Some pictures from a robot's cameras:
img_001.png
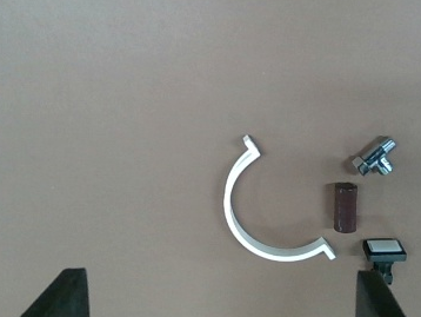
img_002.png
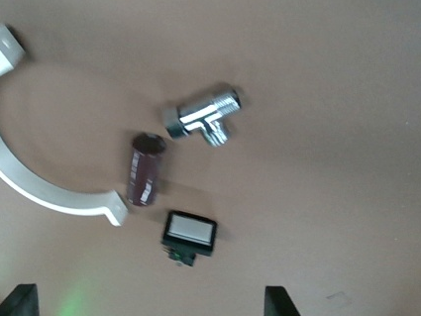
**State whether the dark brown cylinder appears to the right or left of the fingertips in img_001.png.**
right

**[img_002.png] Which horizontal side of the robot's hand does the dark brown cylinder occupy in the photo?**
left

